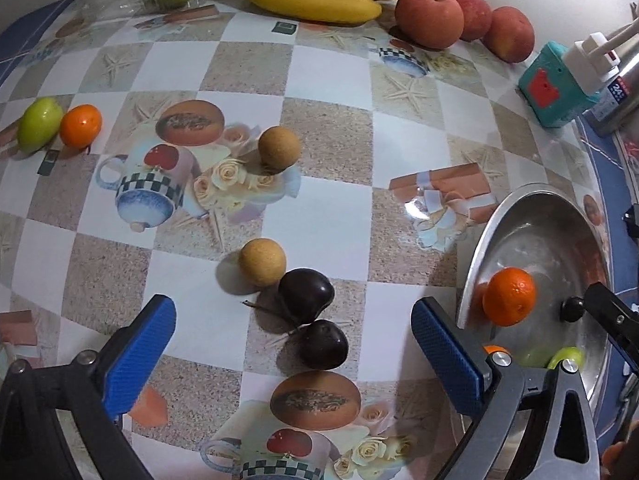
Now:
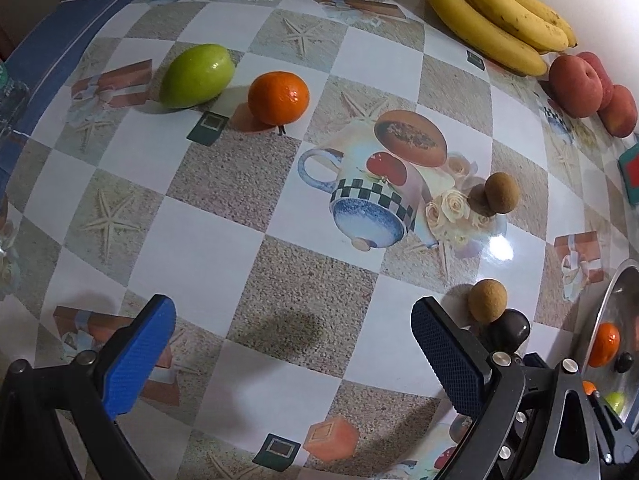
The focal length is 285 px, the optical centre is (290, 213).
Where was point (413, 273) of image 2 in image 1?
[183, 245]
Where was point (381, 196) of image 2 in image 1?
[153, 183]
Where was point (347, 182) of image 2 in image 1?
[127, 178]
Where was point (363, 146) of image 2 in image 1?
[143, 145]
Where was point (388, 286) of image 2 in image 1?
[160, 260]
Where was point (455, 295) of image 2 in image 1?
[233, 261]
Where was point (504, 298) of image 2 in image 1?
[274, 256]
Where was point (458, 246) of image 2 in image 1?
[231, 212]
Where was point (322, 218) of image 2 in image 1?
[110, 211]
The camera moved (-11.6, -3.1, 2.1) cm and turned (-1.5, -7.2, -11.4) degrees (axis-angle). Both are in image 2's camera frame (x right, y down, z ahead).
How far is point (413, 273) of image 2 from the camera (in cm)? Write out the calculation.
Same point in image 1: (183, 245)
Lens distortion: too large to triangulate
Depth ≈ 14.9 cm
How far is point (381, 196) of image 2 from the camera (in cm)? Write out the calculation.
Same point in image 1: (153, 183)
Lens distortion: too large to triangulate
Depth ≈ 16.1 cm
